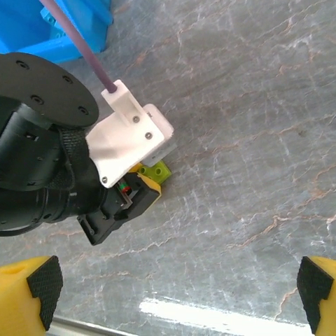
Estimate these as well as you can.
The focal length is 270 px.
Measured against the claw, the white bracket at (x=129, y=136) lies left.
